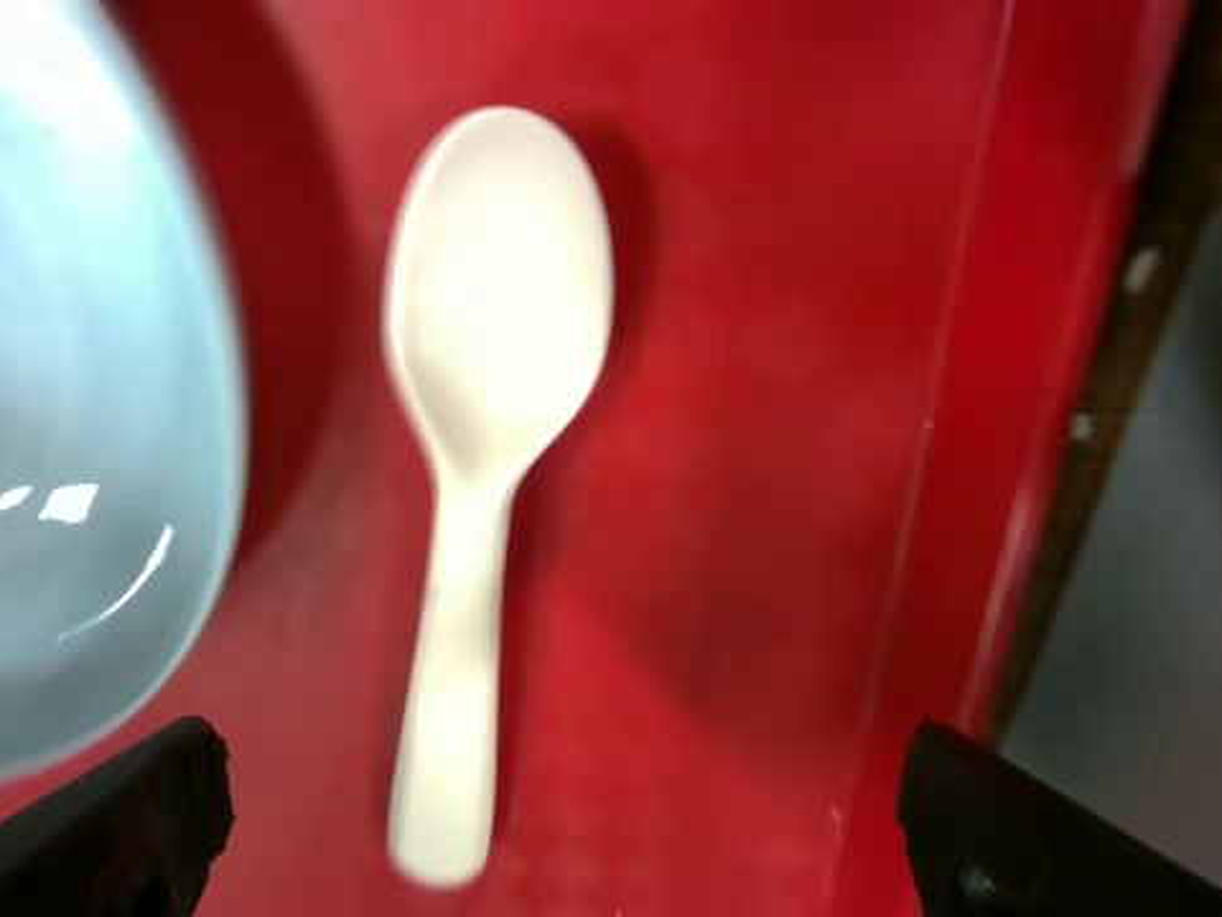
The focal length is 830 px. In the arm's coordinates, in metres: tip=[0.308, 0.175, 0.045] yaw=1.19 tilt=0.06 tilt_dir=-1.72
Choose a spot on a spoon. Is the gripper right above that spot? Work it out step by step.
Spoon: pixel (495, 383)
Going straight down, the gripper lands at: (579, 527)
Gap right in the image ≈ -0.012 m
Gap up in the image ≈ 0.031 m
Image right, in the arm's axes = (cos(yaw), sin(yaw)) = (cos(1.19), sin(1.19)) = (0.372, 0.928)
Image up, in the arm's axes = (-sin(yaw), cos(yaw)) = (-0.928, 0.372)
Move = gap right · image right + gap up · image up = -0.012 · (0.372, 0.928) + 0.031 · (-0.928, 0.372) = (-0.033, 0.000) m
New position = tip + move = (0.308, 0.175) + (-0.033, 0.000) = (0.275, 0.175) m
Length of the move = √((-0.033)² + 0.000²) = 0.033 m
Lined up (within 0.02 m)? 0.033 ≥ 0.02, so no
